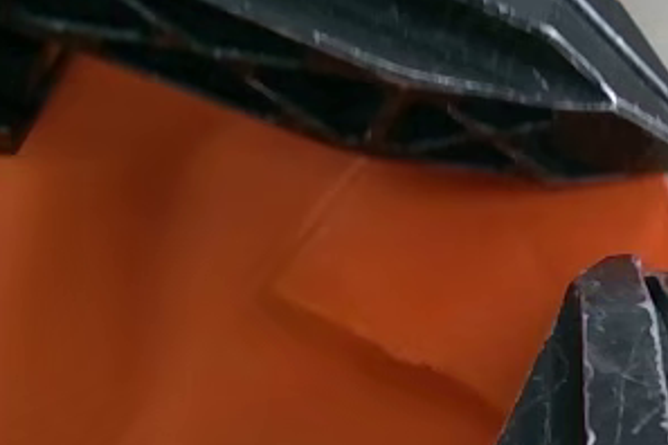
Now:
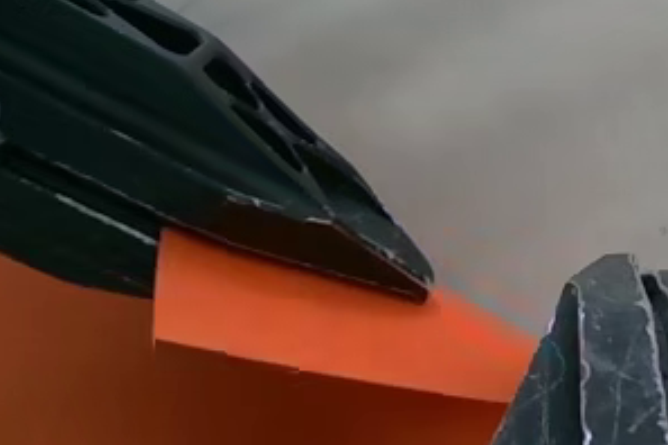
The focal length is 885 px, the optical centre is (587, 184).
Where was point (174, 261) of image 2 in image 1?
moved
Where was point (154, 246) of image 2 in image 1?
moved
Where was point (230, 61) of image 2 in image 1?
moved
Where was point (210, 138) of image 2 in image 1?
moved
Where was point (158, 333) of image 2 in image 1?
moved
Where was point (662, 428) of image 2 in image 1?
on the gripper
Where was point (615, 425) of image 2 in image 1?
on the gripper
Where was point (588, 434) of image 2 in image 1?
on the gripper
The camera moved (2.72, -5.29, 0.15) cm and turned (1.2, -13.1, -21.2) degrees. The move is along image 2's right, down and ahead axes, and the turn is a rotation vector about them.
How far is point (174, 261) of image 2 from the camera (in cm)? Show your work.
Same point in image 1: it moved, so can't triangulate
Estimated depth ~ 9.9 cm
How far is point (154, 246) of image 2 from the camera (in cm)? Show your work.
Same point in image 1: it moved, so can't triangulate
Estimated depth ~ 10.2 cm
